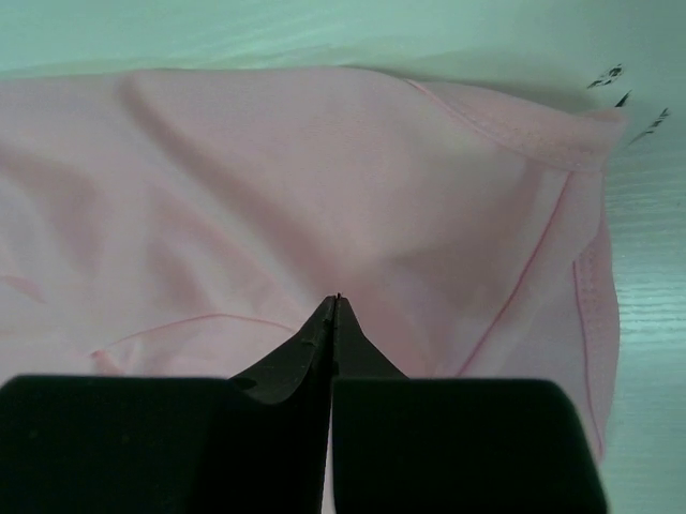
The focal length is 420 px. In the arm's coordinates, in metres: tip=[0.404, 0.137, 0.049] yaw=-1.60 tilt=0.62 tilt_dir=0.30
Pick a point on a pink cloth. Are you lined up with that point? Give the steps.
Pink cloth: at (187, 209)
Going straight down, the gripper lands at: (354, 281)
Error right in the image ≈ -0.072 m
Error up in the image ≈ 0.028 m
Image right, in the arm's axes = (cos(yaw), sin(yaw)) = (cos(-1.60), sin(-1.60)) = (-0.029, -1.000)
Image up, in the arm's axes = (-sin(yaw), cos(yaw)) = (1.000, -0.029)
Move = error right × image right + error up × image up = -0.072 × (-0.029, -1.000) + 0.028 × (1.000, -0.029) = (0.030, 0.071) m
New position = tip + move = (0.404, 0.137) + (0.030, 0.071) = (0.434, 0.208) m
Distance to move = √(0.030² + 0.071²) = 0.077 m
Lined up (within 0.02 m)? 0.077 ≥ 0.02, so no
